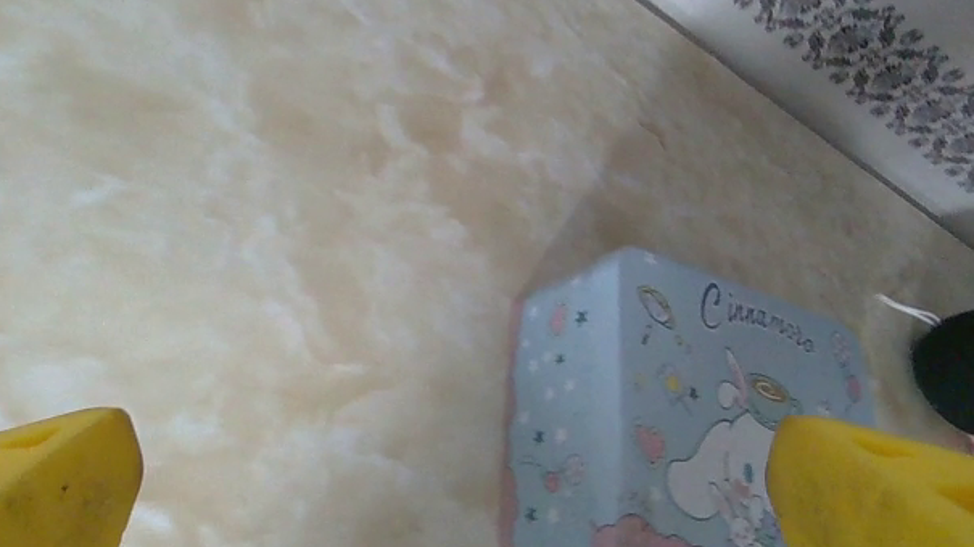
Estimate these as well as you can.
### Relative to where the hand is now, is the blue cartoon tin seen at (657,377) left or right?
right

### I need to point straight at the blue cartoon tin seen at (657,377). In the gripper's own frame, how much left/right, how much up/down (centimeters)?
8.0 centimeters right / 9.4 centimeters down

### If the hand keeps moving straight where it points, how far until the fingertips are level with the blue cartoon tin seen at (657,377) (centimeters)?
12.6 centimeters

